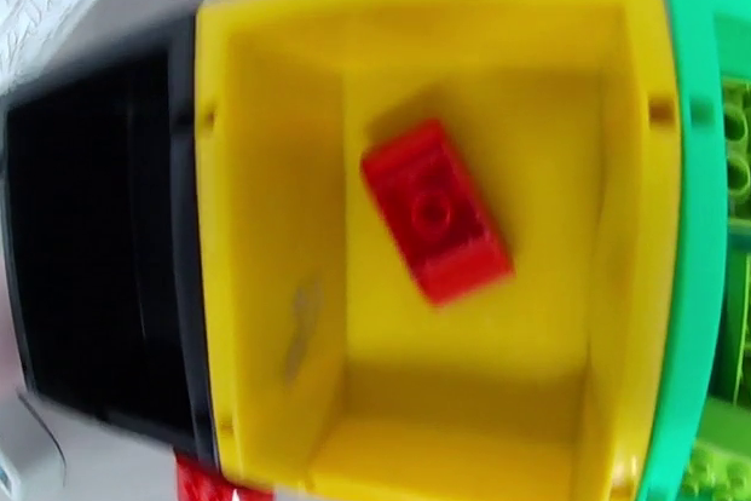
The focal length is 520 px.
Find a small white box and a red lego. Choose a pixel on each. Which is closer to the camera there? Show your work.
Small white box: pixel (17, 451), depth ≈ 31.9 cm
Red lego: pixel (438, 212), depth ≈ 16.5 cm
Compare the depths: 16.5 < 31.9
Answer: red lego
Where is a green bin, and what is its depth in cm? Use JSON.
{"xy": [697, 306], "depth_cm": 8.7}
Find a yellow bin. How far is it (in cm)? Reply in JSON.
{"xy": [259, 246], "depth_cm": 14.4}
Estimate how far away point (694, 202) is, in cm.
8.3
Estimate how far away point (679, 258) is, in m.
0.09
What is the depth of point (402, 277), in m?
0.20
